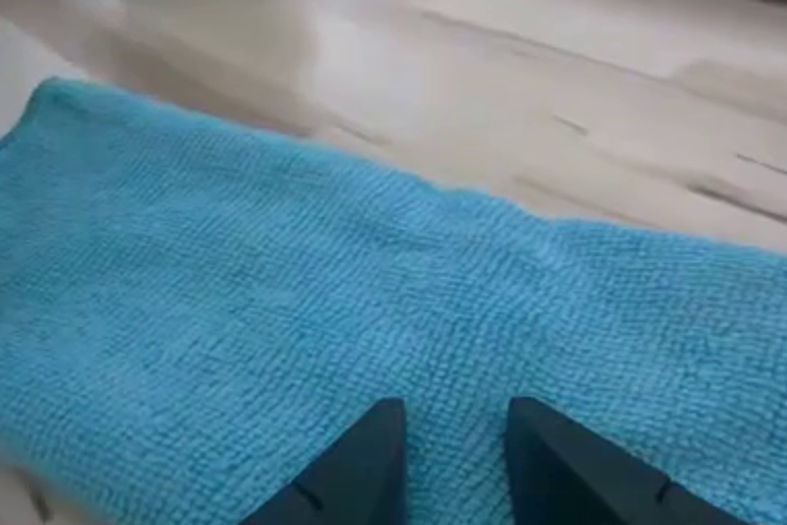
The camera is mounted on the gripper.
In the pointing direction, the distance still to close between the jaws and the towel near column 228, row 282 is 33 mm.
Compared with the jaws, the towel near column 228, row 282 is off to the left.
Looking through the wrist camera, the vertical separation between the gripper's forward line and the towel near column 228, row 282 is 13 mm up.
